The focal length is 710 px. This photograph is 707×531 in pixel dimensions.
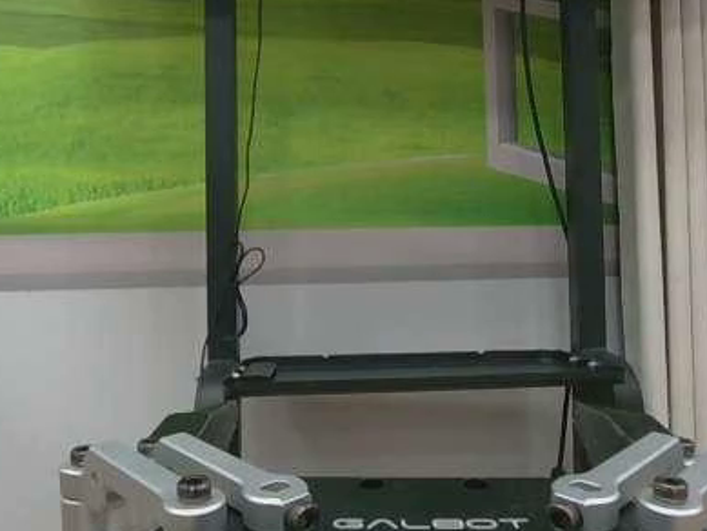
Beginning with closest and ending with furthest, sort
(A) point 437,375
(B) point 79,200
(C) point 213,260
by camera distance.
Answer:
(A) point 437,375
(C) point 213,260
(B) point 79,200

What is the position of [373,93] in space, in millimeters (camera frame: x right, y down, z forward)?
(32, -272, 1122)

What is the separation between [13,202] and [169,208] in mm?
230

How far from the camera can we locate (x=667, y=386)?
1.018 meters

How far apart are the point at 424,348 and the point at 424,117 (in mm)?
367

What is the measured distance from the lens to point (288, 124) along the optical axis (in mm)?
1111

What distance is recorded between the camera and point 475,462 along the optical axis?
1.135 m

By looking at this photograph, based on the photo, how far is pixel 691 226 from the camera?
39.86 inches

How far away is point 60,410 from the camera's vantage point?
3.548ft

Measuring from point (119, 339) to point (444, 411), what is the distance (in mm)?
515

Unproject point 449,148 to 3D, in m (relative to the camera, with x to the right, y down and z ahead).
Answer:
(0.154, -0.187, 1.131)

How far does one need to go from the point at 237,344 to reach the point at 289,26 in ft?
1.654

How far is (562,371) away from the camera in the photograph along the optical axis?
2.758 feet

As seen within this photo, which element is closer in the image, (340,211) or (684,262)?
(684,262)

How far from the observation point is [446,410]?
1.132 meters

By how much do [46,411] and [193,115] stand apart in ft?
1.639

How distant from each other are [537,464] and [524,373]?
36.9 cm

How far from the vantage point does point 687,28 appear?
102.3 cm

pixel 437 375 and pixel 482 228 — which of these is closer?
pixel 437 375

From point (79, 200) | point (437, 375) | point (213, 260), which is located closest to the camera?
point (437, 375)

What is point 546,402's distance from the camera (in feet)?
3.752

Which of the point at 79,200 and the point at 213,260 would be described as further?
the point at 79,200

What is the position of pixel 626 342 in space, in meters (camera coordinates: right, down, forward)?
(0.418, 0.118, 1.081)
